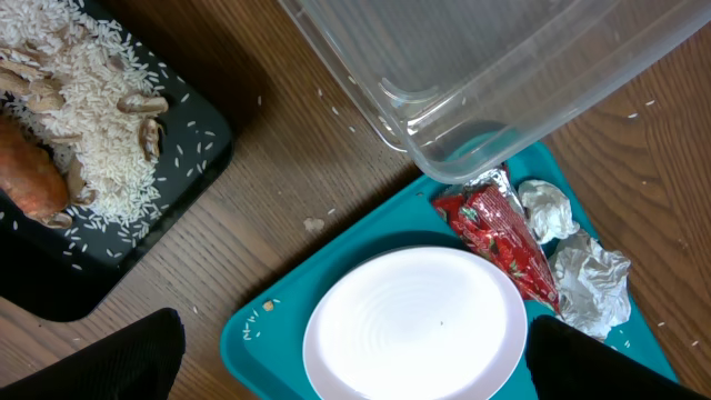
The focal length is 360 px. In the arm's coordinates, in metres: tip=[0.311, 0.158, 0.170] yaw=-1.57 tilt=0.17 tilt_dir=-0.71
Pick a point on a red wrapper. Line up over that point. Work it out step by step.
Red wrapper: at (480, 216)
Where the gripper would land: (329, 168)
Error right in the picture ≈ 0.104 m
Error up in the picture ≈ -0.029 m
Picture right, in the arm's axes = (cos(yaw), sin(yaw)) = (cos(-1.57), sin(-1.57)) = (0.001, -1.000)
Picture up, in the arm's axes = (-sin(yaw), cos(yaw)) = (1.000, 0.001)
Move = error right × picture right + error up × picture up = 0.104 × (0.001, -1.000) + (-0.029) × (1.000, 0.001) = (-0.029, -0.104) m
New position = tip + move = (0.311, 0.158) + (-0.029, -0.104) = (0.282, 0.054) m
Distance to move = √((-0.029)² + (-0.104)²) = 0.108 m
Already lined up (within 0.02 m)? 0.108 ≥ 0.02, so no
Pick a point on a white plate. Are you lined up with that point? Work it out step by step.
White plate: at (418, 327)
Where the gripper would land: (329, 168)
Error right in the picture ≈ 0.073 m
Error up in the picture ≈ -0.139 m
Picture right, in the arm's axes = (cos(yaw), sin(yaw)) = (cos(-1.57), sin(-1.57)) = (0.001, -1.000)
Picture up, in the arm's axes = (-sin(yaw), cos(yaw)) = (1.000, 0.001)
Move = error right × picture right + error up × picture up = 0.073 × (0.001, -1.000) + (-0.139) × (1.000, 0.001) = (-0.139, -0.073) m
New position = tip + move = (0.311, 0.158) + (-0.139, -0.073) = (0.172, 0.085) m
Distance to move = √((-0.139)² + (-0.073)²) = 0.157 m
Lined up (within 0.02 m)? 0.157 ≥ 0.02, so no
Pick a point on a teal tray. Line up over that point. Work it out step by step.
Teal tray: at (403, 223)
Where the gripper would land: (329, 168)
Error right in the picture ≈ 0.056 m
Error up in the picture ≈ -0.044 m
Picture right, in the arm's axes = (cos(yaw), sin(yaw)) = (cos(-1.57), sin(-1.57)) = (0.001, -1.000)
Picture up, in the arm's axes = (-sin(yaw), cos(yaw)) = (1.000, 0.001)
Move = error right × picture right + error up × picture up = 0.056 × (0.001, -1.000) + (-0.044) × (1.000, 0.001) = (-0.044, -0.056) m
New position = tip + move = (0.311, 0.158) + (-0.044, -0.056) = (0.267, 0.102) m
Distance to move = √((-0.044)² + (-0.056)²) = 0.071 m
Already lined up (within 0.02 m)? 0.071 ≥ 0.02, so no
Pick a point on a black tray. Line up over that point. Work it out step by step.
Black tray: at (58, 290)
Where the gripper would land: (329, 168)
Error right in the picture ≈ -0.195 m
Error up in the picture ≈ -0.082 m
Picture right, in the arm's axes = (cos(yaw), sin(yaw)) = (cos(-1.57), sin(-1.57)) = (0.001, -1.000)
Picture up, in the arm's axes = (-sin(yaw), cos(yaw)) = (1.000, 0.001)
Move = error right × picture right + error up × picture up = -0.195 × (0.001, -1.000) + (-0.082) × (1.000, 0.001) = (-0.082, 0.195) m
New position = tip + move = (0.311, 0.158) + (-0.082, 0.195) = (0.229, 0.353) m
Distance to move = √((-0.082)² + 0.195²) = 0.212 m
Already lined up (within 0.02 m)? 0.212 ≥ 0.02, so no
